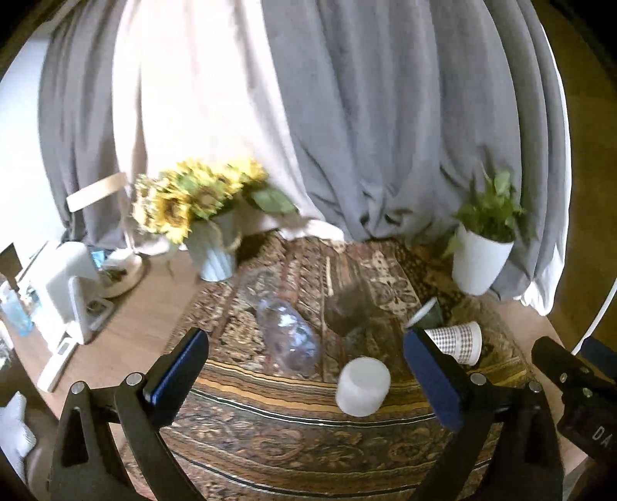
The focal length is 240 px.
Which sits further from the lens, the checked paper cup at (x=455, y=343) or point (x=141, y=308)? Point (x=141, y=308).
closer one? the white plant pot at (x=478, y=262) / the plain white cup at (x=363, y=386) The plain white cup.
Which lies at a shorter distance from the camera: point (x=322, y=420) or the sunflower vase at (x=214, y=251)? Point (x=322, y=420).
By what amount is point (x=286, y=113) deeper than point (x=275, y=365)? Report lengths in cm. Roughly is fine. 15 cm.
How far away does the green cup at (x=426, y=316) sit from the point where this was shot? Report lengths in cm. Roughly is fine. 34 cm.
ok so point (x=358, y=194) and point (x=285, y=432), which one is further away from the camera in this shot Point (x=358, y=194).
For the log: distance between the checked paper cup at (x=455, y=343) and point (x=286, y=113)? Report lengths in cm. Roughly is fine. 58 cm.
